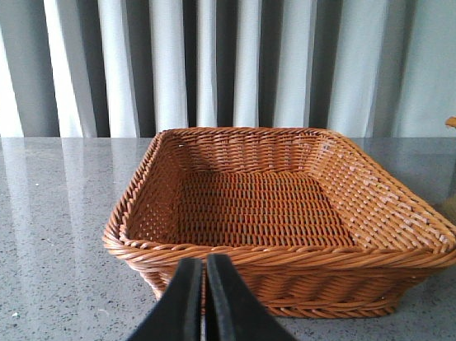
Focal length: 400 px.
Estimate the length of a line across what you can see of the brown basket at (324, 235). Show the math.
True size ~ 24.4 cm
Edges: (110, 217), (454, 227)
Apparent size = sqrt((454 - 110)**2 + (227 - 217)**2) = 344 px
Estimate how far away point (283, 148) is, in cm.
54.5
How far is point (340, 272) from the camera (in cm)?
25.7
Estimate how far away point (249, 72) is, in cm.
73.6
